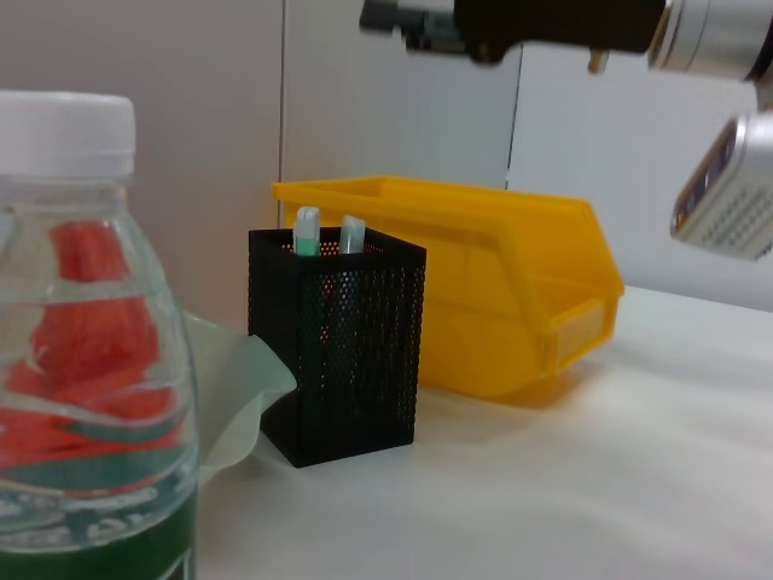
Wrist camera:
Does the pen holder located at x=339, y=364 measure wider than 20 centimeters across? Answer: No
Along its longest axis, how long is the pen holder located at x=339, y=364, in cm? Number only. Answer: 13.2
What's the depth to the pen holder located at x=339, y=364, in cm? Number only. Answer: 36.6
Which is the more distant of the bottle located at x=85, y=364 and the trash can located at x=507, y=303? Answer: trash can
